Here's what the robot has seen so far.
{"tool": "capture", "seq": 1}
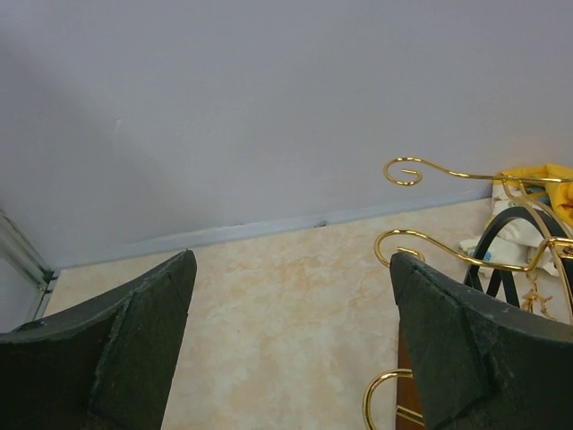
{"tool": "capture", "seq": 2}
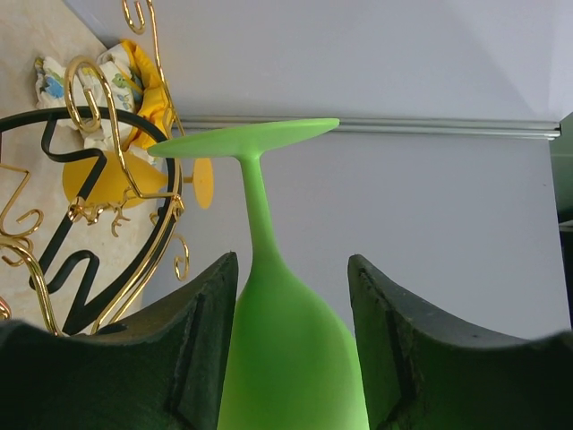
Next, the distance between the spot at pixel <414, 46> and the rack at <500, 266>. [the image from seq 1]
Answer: 34.2 centimetres
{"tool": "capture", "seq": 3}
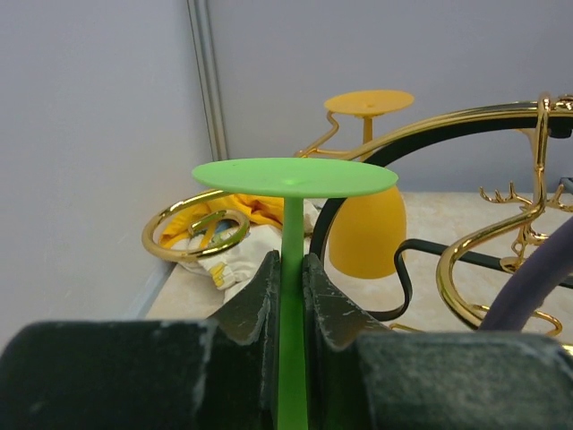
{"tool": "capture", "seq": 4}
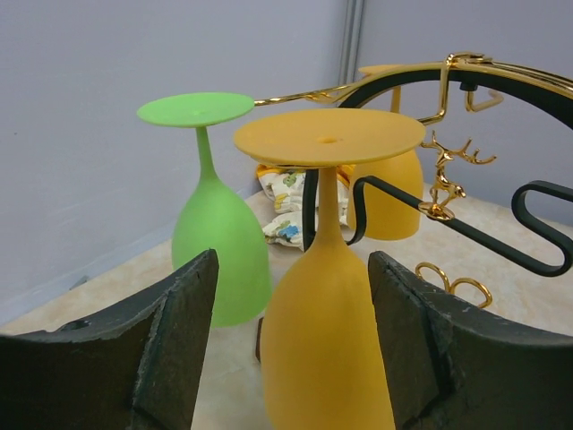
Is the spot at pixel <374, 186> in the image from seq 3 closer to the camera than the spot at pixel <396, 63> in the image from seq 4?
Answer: yes
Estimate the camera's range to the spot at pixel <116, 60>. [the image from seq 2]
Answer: 61.6 centimetres
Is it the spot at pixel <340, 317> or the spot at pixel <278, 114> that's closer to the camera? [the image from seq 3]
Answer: the spot at pixel <340, 317>
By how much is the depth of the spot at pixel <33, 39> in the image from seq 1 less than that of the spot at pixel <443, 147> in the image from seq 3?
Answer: 28.9 centimetres
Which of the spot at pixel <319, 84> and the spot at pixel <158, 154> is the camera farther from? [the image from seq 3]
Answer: the spot at pixel <319, 84>
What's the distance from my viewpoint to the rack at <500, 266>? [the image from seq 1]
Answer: 33.0 centimetres
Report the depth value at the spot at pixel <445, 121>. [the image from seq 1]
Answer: 59.5 centimetres
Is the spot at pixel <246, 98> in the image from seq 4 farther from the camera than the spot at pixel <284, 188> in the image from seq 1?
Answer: no
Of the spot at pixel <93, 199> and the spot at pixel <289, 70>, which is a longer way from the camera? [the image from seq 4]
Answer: the spot at pixel <289, 70>
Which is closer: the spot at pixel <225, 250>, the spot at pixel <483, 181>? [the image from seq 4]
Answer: the spot at pixel <225, 250>
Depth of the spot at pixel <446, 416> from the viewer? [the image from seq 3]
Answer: 2.9 centimetres
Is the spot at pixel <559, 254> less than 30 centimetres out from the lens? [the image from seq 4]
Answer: no
